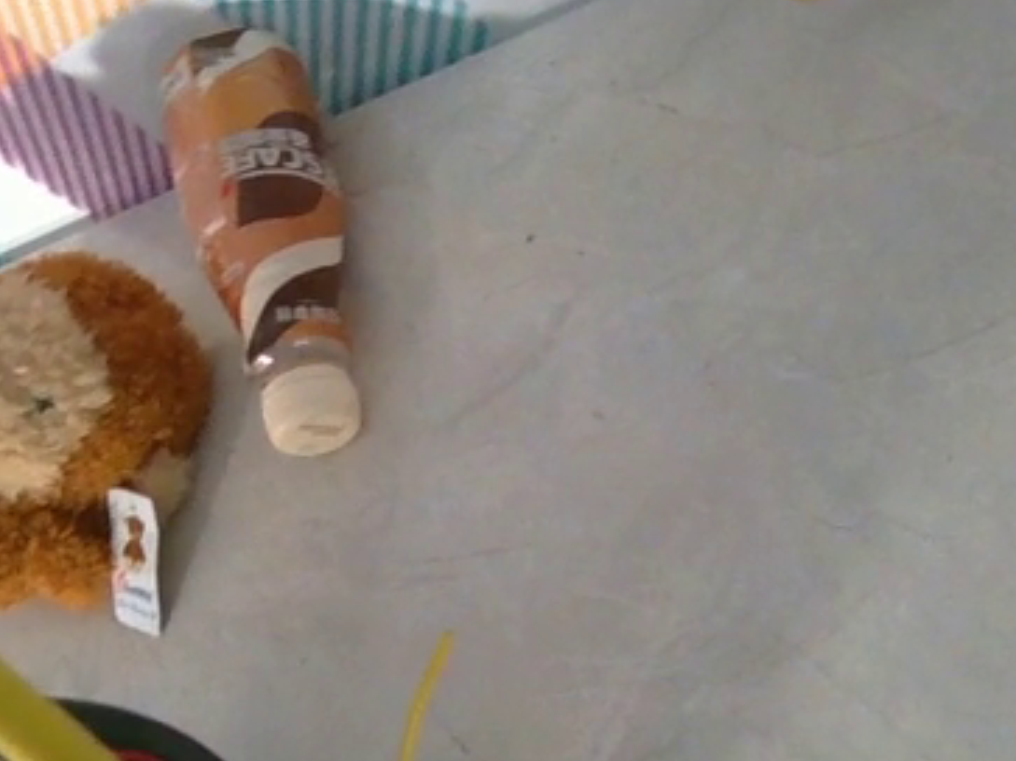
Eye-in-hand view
### If you're looking at the small bottle seen at (261, 194) in the image and want to look at the brown teddy bear seen at (32, 390) next, which way do you shift your gaze, right or left?
left

### If each object's y is its pixel distance from the top edge of the image, which is nearer zero, the brown teddy bear seen at (32, 390) or the small bottle seen at (261, 194)?
the small bottle

### If the picture were flipped upside down, would the brown teddy bear seen at (32, 390) be above the small bottle seen at (261, 194)?
yes

